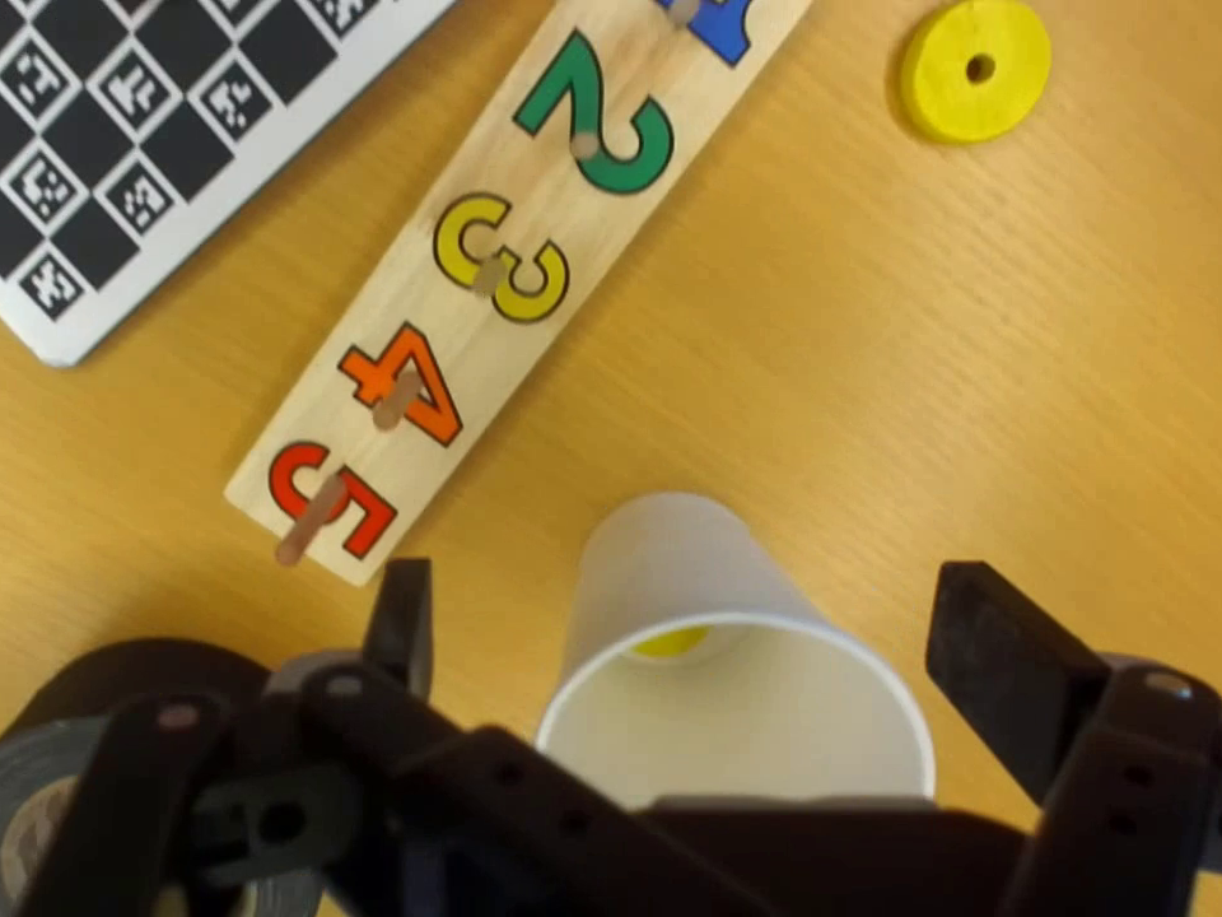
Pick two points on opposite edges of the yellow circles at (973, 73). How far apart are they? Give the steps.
Actual size: about 3.9 cm
Opposite edges: (898, 73), (1049, 73)
Size in pixels = 1049 - 898 = 151 px
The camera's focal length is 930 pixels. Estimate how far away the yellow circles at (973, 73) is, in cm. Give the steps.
Distance from the camera = focal length * actual size / size in pixels = 930 * 3.9 / 151 = 24.0 cm
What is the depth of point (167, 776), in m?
0.097
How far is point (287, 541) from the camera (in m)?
0.244
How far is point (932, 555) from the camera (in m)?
0.306
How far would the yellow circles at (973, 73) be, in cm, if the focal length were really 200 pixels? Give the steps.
Distance from the camera = focal length * actual size / size in pixels = 200 * 3.9 / 151 = 5.2 cm
